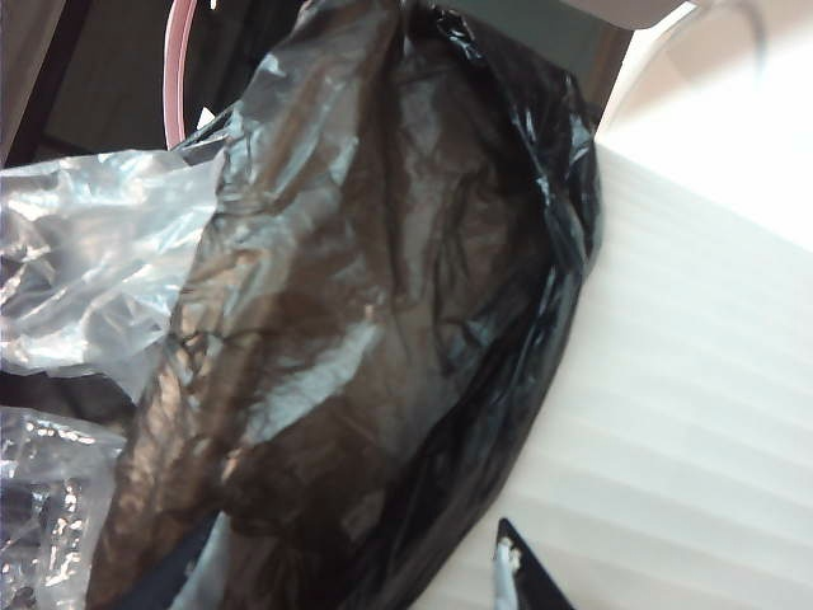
The straight-line distance between the gripper tips and the black garbage bag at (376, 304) is 3.8 cm.
